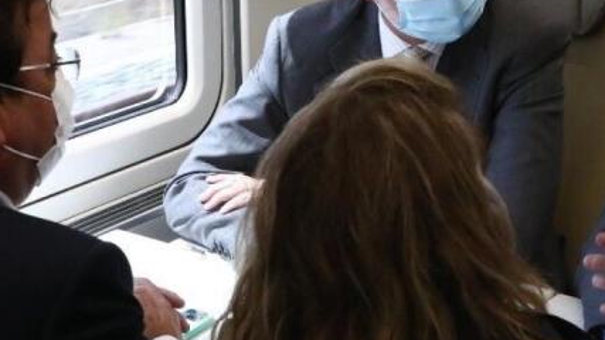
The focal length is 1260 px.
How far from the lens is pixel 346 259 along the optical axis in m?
1.08

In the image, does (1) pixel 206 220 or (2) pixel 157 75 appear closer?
(1) pixel 206 220

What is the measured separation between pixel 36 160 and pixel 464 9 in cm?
97

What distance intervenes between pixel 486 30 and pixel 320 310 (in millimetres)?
1296

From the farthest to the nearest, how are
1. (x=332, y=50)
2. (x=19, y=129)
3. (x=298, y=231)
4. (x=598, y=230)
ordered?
(x=332, y=50) > (x=598, y=230) > (x=19, y=129) > (x=298, y=231)

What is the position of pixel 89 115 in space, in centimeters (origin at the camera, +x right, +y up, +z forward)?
(-44, 11, 266)

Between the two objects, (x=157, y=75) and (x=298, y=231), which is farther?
(x=157, y=75)

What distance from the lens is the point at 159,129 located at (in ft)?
8.94

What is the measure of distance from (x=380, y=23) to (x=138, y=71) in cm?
64

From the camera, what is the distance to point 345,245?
1.08 metres

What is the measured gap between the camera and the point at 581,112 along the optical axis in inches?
97.7

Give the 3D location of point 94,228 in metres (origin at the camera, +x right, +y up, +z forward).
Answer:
(-0.43, -0.12, 2.62)

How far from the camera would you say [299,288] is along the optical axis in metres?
1.11

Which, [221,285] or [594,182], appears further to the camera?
[594,182]

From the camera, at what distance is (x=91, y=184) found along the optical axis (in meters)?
2.59

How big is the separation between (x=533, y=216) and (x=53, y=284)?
1.19 metres

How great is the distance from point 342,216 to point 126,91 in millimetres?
1723

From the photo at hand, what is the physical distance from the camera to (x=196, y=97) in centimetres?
282

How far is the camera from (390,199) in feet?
3.53

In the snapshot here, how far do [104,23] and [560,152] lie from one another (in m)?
1.00

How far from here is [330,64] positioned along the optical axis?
2401 millimetres

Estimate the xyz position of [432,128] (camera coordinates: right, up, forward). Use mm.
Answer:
(114, 37, 1102)

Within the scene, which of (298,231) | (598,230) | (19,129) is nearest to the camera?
(298,231)
